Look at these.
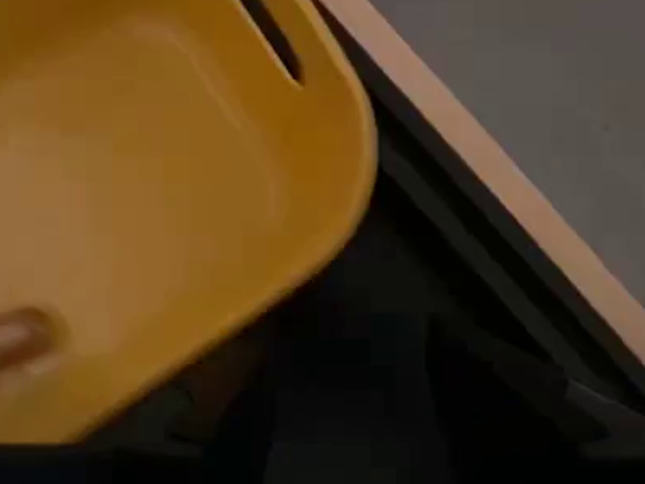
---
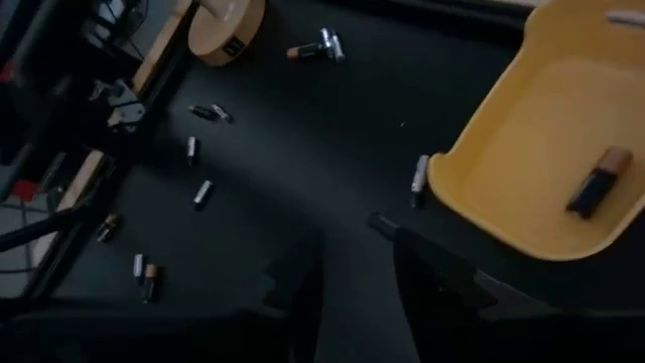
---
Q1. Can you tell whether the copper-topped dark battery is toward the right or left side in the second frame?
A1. Right

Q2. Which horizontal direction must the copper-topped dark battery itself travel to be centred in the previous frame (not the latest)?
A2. Right

